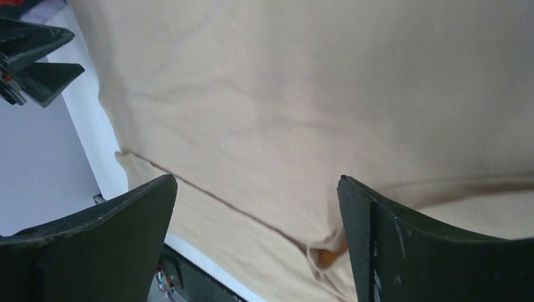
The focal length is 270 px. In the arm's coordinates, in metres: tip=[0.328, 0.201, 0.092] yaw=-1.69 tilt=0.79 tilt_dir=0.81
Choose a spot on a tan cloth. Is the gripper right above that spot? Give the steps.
Tan cloth: pixel (269, 95)
Going straight down, the gripper lands at: (319, 140)
Error right in the image ~ -0.047 m
Error up in the image ~ 0.027 m
Image right, in the arm's axes = (cos(yaw), sin(yaw)) = (cos(-1.69), sin(-1.69)) = (-0.119, -0.993)
Image up, in the arm's axes = (-sin(yaw), cos(yaw)) = (0.993, -0.119)
Move = error right * image right + error up * image up = -0.047 * (-0.119, -0.993) + 0.027 * (0.993, -0.119) = (0.032, 0.043) m
New position = tip + move = (0.328, 0.201) + (0.032, 0.043) = (0.360, 0.244) m
Distance to move = sqrt(0.032**2 + 0.043**2) = 0.054 m
Lined up (within 0.02 m)? 0.054 >= 0.02, so no
